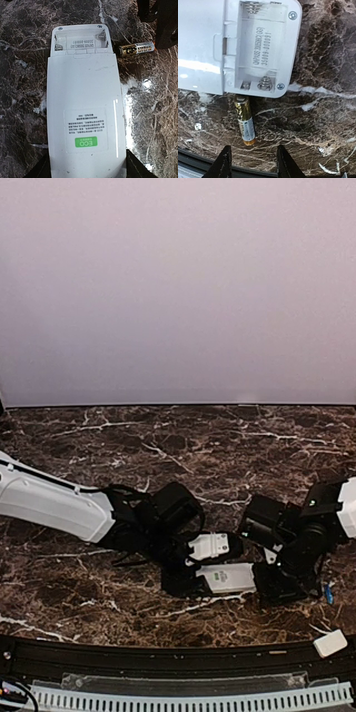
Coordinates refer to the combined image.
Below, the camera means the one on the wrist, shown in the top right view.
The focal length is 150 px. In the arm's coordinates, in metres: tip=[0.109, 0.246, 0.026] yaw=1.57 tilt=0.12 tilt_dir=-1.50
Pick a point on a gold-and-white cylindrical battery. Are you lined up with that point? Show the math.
Gold-and-white cylindrical battery: at (244, 119)
Where the gripper would land: (255, 137)
Offset right in the picture: about -0.007 m
Offset up in the picture: about 0.021 m
Picture right, in the arm's axes = (cos(yaw), sin(yaw)) = (cos(1.57), sin(1.57)) = (0.001, 1.000)
Picture up, in the arm's axes = (-sin(yaw), cos(yaw)) = (-1.000, 0.001)
Move = offset right * picture right + offset up * picture up = -0.007 * (0.001, 1.000) + 0.021 * (-1.000, 0.001) = (-0.021, -0.007) m
Target = tip + move = (0.109, 0.246) + (-0.021, -0.007) = (0.088, 0.239) m
Distance to move = sqrt((-0.021)^2 + (-0.007)^2) = 0.022 m
Lined up (within 0.02 m)? 0.022 >= 0.02, so no
